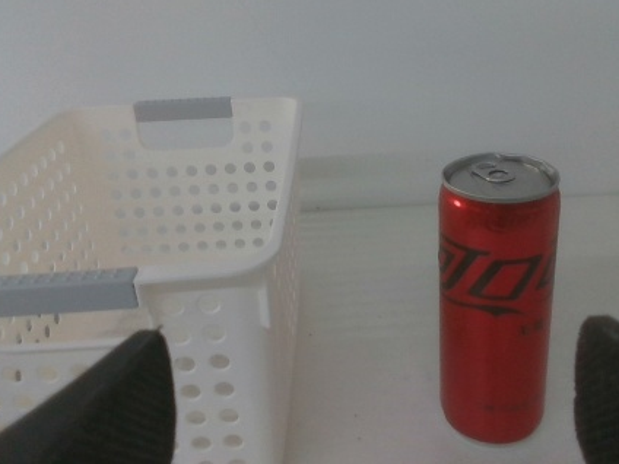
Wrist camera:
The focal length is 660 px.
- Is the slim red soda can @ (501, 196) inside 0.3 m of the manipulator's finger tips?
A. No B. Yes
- B.
